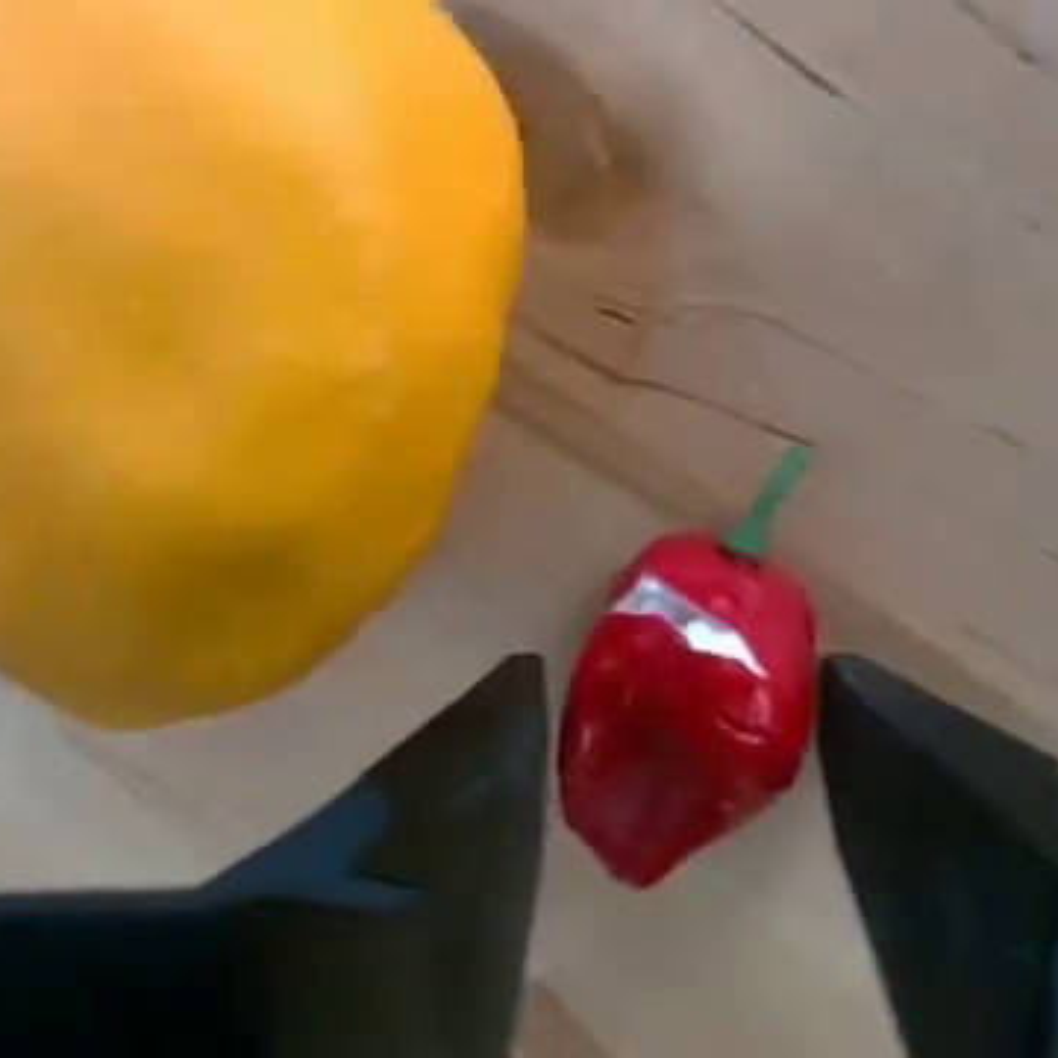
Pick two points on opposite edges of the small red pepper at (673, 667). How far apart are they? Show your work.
Physical size ≈ 2.5 cm
Opposite edges: (574, 667), (818, 667)
Size in the image = 818 - 574 = 244 px
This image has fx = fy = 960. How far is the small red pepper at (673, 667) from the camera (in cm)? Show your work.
Distance = focal length · physical size / size in the image = 960 · 2.5 / 244 = 9.8 cm
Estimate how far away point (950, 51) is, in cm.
9.1
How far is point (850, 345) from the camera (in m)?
0.10
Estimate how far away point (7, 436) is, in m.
0.07
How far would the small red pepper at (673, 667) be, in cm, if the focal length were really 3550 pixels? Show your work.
Distance = focal length · physical size / size in the image = 3550 · 2.5 / 244 = 36.4 cm
